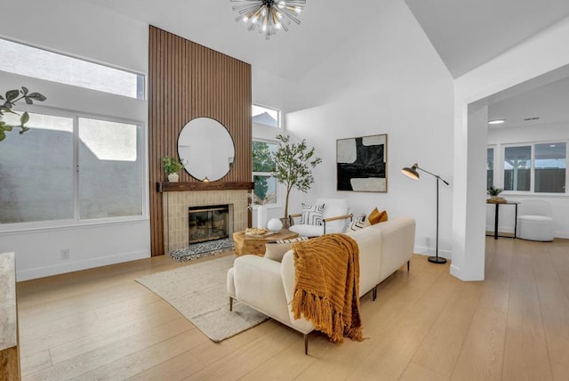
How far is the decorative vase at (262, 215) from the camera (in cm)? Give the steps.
Edge pixels: (262, 205), (262, 228)
Physical size ≈ 35.3 cm
Size in the image = 228 − 205 = 23 px
Focal length ≈ 270 px
Depth = focal length × physical size / size in the image = 270 × 35.3 / 23 = 414.4 cm
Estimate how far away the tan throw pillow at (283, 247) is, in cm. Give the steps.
Edge pixels: (265, 246), (308, 238)
Physical size ≈ 36.3 cm
Size in the image = √((308 − 265)² + (246 − 238)²) = 44 px
Depth = focal length × physical size / size in the image = 270 × 36.3 / 44 = 222.8 cm
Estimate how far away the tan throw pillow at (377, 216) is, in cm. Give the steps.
Edge pixels: (367, 217), (388, 217)
Physical size ≈ 24.0 cm
Size in the image = 388 − 367 = 21 px
Depth = focal length × physical size / size in the image = 270 × 24.0 / 21 = 308.6 cm
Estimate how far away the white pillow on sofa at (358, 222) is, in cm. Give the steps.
Edge pixels: (346, 231), (370, 223)
Physical size ≈ 28.7 cm
Size in the image = √((370 − 346)² + (231 − 223)²) = 25 px
Depth = focal length × physical size / size in the image = 270 × 28.7 / 25 = 310.0 cm
